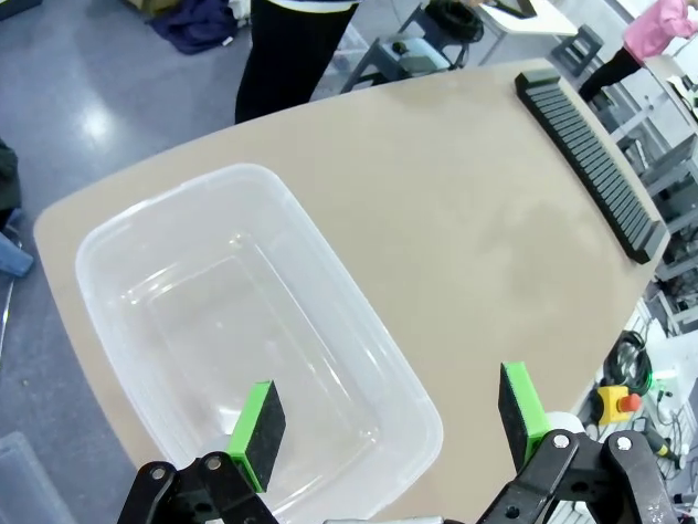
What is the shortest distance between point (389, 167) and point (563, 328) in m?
0.372

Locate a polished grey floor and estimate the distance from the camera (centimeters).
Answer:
(96, 119), 142.7 centimeters

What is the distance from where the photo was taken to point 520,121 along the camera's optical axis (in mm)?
736

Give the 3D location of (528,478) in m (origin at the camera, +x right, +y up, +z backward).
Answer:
(0.041, -0.049, -0.075)

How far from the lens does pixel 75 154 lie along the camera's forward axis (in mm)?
1344

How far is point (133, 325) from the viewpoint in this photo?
372 millimetres

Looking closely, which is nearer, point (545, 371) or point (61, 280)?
point (61, 280)

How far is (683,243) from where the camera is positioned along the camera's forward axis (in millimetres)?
2070

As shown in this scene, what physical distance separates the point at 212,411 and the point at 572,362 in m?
0.523

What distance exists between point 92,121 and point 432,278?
164.8cm

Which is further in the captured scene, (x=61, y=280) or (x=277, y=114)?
(x=277, y=114)

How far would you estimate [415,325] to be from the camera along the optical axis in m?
0.484

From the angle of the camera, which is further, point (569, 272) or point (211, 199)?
point (569, 272)

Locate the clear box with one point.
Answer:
(218, 318)

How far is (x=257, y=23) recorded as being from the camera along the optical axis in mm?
785

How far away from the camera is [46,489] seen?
0.874 metres

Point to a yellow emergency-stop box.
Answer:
(619, 401)

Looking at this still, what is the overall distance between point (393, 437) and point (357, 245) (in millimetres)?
233

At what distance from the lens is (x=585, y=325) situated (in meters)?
0.590

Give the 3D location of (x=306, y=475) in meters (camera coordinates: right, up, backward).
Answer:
(-0.044, -0.222, -0.374)
